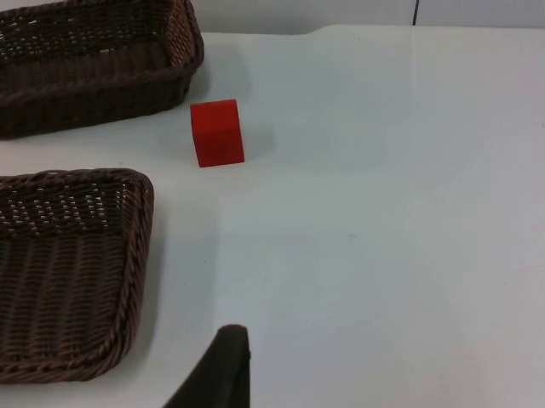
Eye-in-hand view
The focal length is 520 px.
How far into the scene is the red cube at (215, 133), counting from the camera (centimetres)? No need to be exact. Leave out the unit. 52
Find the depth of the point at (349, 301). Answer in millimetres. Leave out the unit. 442
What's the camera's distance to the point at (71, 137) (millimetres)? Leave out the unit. 599
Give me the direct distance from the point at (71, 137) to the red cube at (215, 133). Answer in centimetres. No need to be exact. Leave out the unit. 19
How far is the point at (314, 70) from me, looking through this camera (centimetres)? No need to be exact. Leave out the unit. 66
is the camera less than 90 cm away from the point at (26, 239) yes
